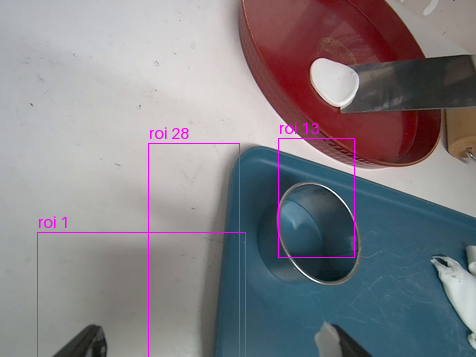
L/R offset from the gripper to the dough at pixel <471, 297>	Right 254 millimeters
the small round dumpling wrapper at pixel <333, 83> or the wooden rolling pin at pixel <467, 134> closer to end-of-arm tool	The small round dumpling wrapper
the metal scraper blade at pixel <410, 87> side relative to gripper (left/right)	Right
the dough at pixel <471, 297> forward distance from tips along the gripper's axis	104 millimeters
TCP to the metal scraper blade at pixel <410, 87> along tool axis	229 millimeters
